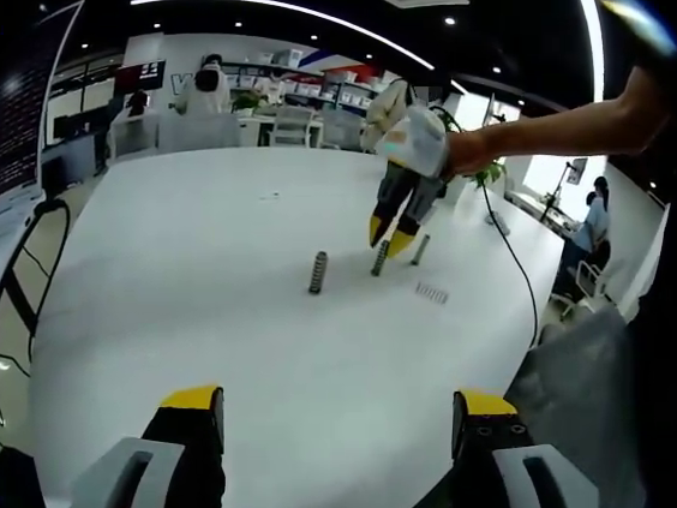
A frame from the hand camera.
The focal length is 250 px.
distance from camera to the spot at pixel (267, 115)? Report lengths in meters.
2.983
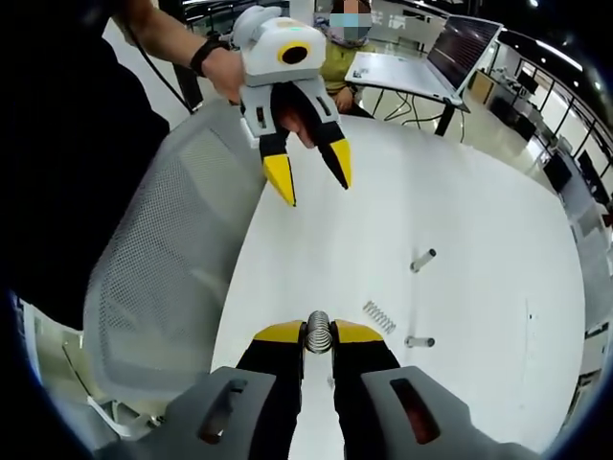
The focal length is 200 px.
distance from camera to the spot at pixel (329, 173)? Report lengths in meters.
0.361
